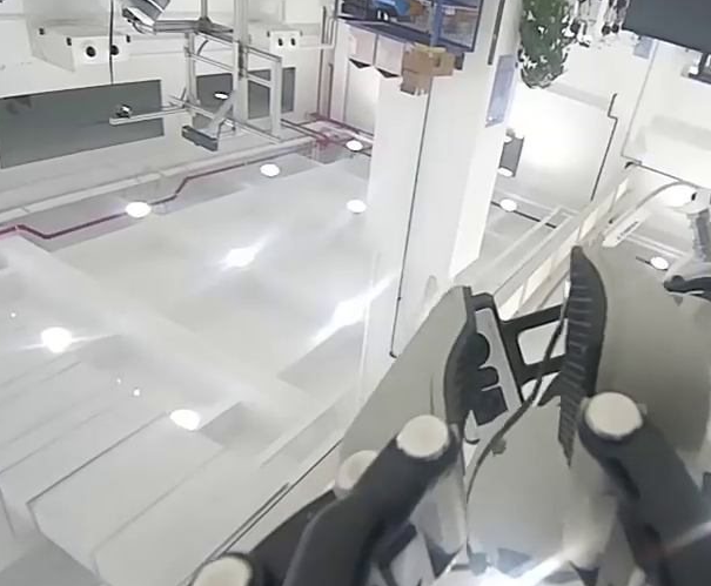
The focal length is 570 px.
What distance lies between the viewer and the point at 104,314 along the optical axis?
14.634ft

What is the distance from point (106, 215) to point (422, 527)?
19.122 feet

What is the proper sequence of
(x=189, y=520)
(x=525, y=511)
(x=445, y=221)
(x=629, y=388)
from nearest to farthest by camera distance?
(x=629, y=388) < (x=525, y=511) < (x=189, y=520) < (x=445, y=221)

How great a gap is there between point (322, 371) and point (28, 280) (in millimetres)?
2264

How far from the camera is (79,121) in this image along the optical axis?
213.64 inches

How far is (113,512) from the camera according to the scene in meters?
3.343

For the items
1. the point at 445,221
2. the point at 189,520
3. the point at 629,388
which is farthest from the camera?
the point at 445,221

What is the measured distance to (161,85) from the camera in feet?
18.370

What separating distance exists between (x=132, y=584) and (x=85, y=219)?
3.334 metres

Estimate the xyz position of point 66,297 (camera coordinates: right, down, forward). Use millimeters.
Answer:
(-2012, 20, 4585)

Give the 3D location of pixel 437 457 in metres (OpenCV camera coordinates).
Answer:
(0.013, 0.024, 0.084)

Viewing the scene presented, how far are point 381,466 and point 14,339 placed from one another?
4.526 m

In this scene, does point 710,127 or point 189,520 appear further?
point 710,127

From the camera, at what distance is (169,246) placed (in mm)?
5260

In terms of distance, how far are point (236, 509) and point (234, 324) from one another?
164.1cm

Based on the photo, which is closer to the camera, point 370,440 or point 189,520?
point 370,440

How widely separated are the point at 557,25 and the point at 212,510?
4491 mm

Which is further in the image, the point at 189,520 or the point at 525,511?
the point at 189,520

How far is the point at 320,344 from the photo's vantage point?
457.8 cm

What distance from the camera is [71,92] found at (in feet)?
17.199

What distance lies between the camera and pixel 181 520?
10.836ft

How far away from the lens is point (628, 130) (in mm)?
5484

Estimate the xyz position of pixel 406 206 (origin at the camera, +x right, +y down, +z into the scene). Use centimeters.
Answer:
(47.9, -73.0, 462.8)
